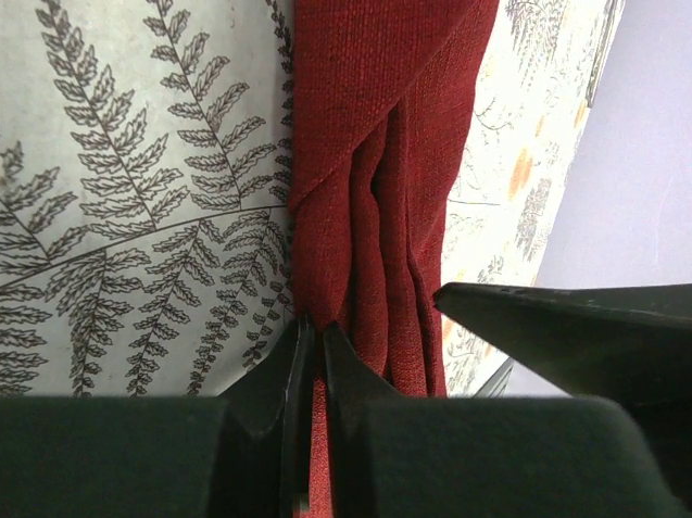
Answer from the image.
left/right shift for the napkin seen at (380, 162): 20 millimeters right.
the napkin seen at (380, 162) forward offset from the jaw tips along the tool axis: 32 millimeters.
